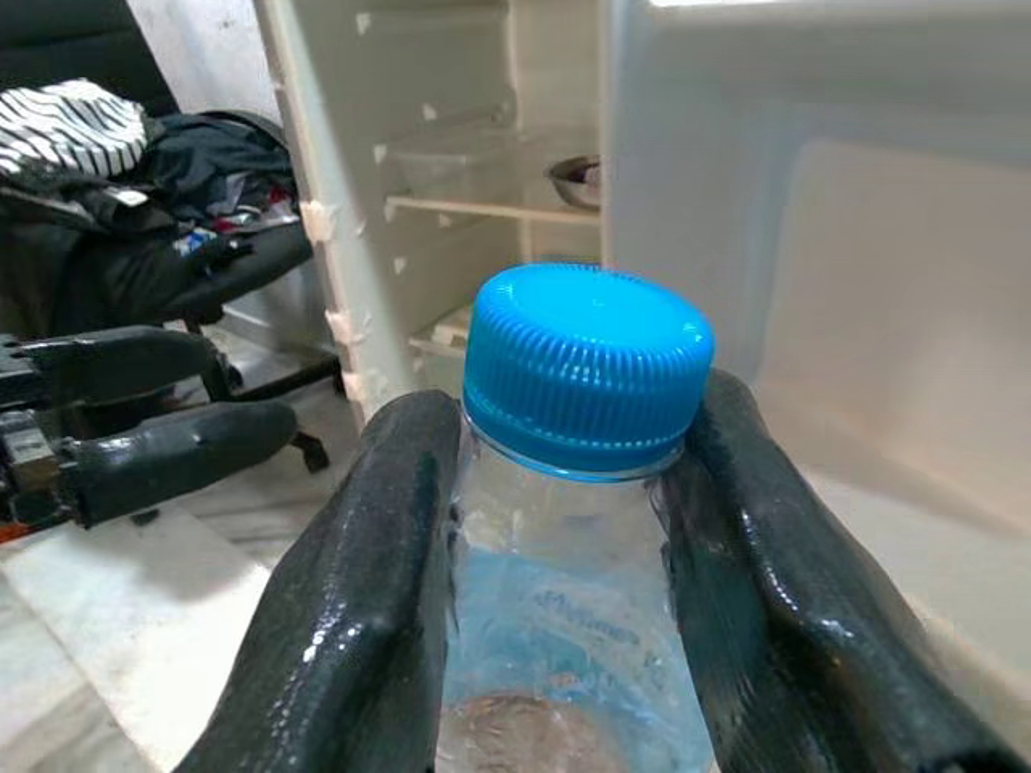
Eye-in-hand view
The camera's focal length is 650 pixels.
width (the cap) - 1.1 inches
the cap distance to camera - 2.6 inches
